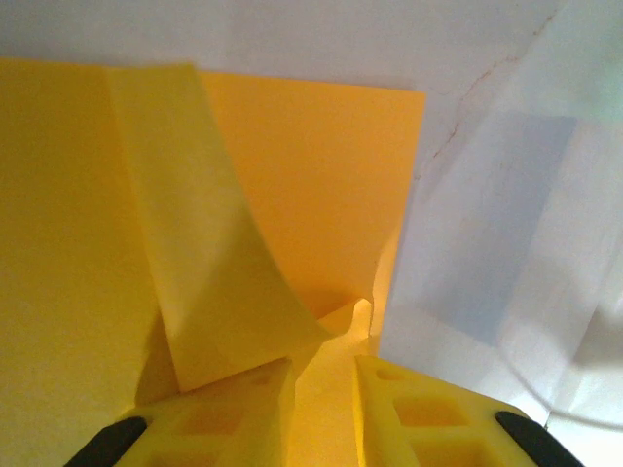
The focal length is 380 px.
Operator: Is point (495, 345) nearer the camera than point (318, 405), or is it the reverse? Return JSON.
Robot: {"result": "point (318, 405)"}
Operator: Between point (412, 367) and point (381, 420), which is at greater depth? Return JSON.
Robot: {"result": "point (412, 367)"}
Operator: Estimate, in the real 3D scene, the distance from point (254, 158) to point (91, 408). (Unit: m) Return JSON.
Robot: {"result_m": 0.050}
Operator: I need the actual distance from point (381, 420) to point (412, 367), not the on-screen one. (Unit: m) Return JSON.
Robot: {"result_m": 0.093}
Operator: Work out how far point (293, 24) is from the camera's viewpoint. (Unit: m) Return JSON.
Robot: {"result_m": 0.065}
